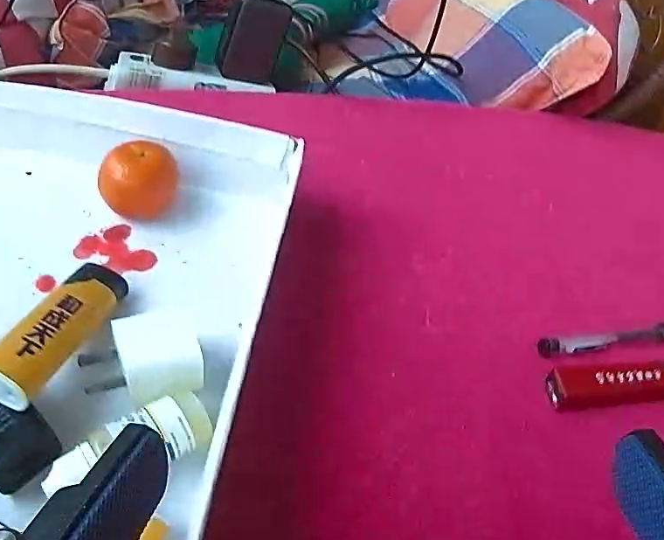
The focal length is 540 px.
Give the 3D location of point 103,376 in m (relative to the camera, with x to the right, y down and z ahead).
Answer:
(-0.083, 0.037, 0.179)

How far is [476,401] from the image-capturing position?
0.704ft

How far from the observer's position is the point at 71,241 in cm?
23.6

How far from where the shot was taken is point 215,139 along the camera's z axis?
10.37 inches

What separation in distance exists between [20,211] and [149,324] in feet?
0.412

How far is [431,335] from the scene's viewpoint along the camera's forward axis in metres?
0.237

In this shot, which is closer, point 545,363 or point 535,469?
point 535,469

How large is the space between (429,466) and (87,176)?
22.5 centimetres

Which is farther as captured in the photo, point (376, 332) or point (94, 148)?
point (94, 148)

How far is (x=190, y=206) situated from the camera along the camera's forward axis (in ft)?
0.878

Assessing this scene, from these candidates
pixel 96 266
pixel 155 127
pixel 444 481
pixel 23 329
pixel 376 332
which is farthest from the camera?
pixel 155 127

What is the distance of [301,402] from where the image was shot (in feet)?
0.664

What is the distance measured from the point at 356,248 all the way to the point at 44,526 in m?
0.213

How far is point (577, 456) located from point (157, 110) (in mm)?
258

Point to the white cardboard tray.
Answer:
[257,276]

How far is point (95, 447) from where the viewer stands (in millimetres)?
151

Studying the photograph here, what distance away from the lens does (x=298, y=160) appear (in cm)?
24.6

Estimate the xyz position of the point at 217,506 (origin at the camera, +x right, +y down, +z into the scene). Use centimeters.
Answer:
(-4.0, 7.9, 16.7)
